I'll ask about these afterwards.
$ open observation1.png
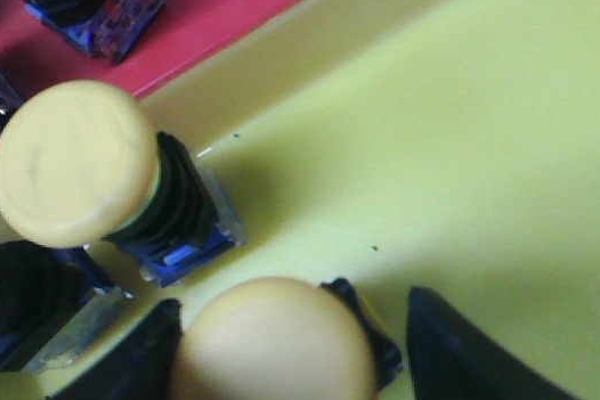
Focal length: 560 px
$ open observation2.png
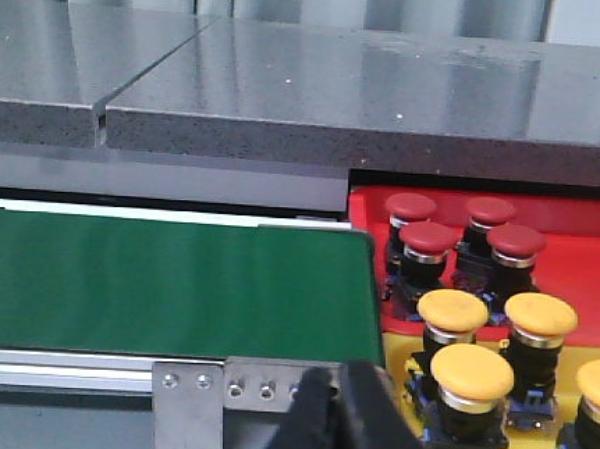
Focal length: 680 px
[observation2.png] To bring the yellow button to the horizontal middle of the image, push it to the left.
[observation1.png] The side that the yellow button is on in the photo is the left.
